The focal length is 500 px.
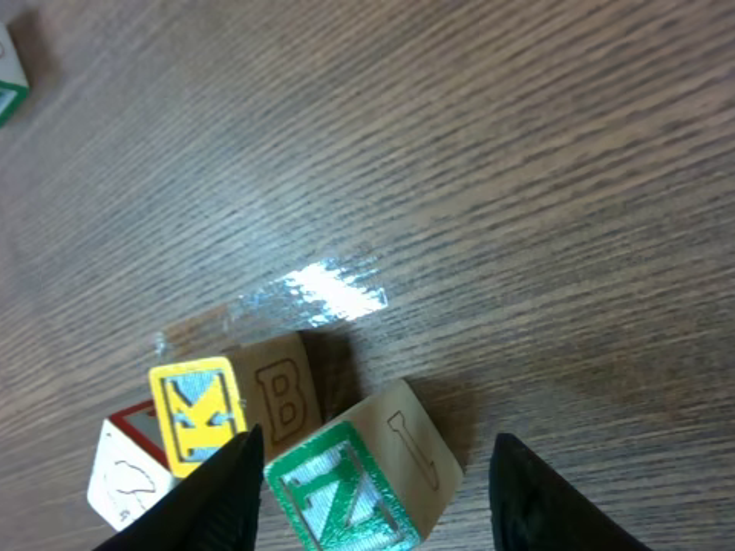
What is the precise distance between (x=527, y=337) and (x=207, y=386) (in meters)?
0.077

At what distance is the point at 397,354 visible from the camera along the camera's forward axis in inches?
5.14

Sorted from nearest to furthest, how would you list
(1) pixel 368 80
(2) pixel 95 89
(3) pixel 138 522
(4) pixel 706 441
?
(3) pixel 138 522, (4) pixel 706 441, (1) pixel 368 80, (2) pixel 95 89

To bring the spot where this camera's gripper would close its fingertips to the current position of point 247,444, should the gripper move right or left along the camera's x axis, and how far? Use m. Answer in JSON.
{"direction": "left", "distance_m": 0.022}

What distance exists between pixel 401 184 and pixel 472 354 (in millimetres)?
46

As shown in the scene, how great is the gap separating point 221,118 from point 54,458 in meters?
0.162

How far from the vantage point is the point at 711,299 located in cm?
9.7

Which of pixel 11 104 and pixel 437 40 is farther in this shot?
pixel 11 104

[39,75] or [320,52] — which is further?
[39,75]

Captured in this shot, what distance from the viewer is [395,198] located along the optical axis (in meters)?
0.127

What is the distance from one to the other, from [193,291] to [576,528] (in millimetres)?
134

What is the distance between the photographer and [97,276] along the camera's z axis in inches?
7.27

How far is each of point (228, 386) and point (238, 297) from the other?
41mm

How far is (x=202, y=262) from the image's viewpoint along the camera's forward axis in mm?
159

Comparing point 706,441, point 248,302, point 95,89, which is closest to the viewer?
point 706,441

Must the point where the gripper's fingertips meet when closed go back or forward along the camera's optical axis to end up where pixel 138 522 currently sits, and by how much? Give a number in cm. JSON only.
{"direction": "back", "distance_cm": 3.4}

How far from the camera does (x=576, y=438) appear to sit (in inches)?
4.40

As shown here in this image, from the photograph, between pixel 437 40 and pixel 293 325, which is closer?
pixel 437 40

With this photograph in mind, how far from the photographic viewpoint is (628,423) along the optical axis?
10.6 centimetres

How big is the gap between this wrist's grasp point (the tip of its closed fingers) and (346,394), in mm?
44

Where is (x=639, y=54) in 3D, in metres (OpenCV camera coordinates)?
(0.055, -0.045, 0.099)

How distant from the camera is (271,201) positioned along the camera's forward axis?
0.474 ft

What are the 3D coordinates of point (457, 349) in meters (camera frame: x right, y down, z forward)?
(0.022, 0.018, 0.123)

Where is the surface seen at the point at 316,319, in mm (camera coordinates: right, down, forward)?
(-14, 12, 141)

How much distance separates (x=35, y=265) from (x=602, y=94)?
21.1cm

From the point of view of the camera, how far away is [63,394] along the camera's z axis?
0.201 meters

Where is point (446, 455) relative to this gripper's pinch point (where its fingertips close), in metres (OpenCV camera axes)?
(0.018, 0.010, 0.027)
